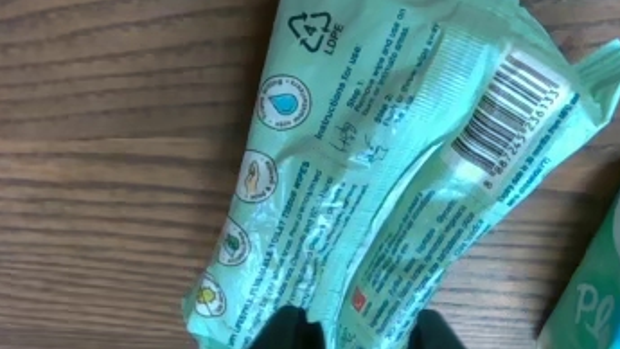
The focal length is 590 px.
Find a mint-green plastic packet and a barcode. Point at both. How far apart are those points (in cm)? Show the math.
Mint-green plastic packet: at (425, 101), depth ≈ 12.6 cm
Barcode: at (489, 141), depth ≈ 12.7 cm
Difference in the image plane ≈ 1.7 cm
Depth difference = 12.7 - 12.6 = 0.1 cm
Total distance = √(difference in the image plane² + depth difference²) = √(1.7² + 0.1²) = 1.7 cm
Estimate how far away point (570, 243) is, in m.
0.169
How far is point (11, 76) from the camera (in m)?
0.166
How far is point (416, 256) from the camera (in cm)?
13.7
